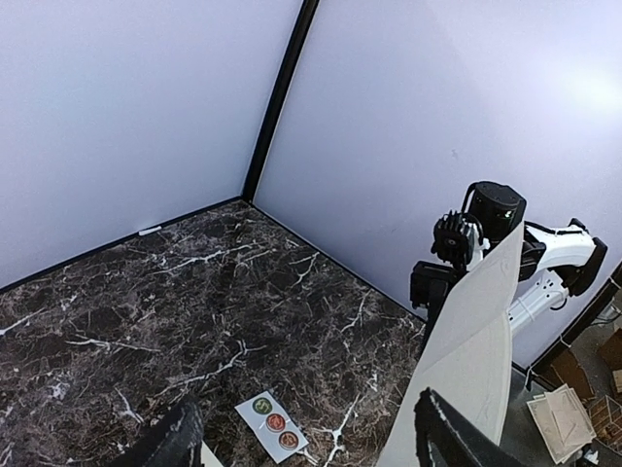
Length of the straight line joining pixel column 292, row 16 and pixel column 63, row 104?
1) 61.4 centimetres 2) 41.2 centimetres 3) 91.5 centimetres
1
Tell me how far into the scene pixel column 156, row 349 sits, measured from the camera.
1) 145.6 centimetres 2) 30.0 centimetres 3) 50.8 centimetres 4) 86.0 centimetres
3
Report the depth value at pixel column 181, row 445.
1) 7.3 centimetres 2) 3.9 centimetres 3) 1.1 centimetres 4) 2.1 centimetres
1
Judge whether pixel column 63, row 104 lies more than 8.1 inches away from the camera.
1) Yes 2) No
1
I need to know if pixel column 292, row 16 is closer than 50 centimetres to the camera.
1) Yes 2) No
2
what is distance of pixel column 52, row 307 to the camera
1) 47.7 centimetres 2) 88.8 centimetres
1
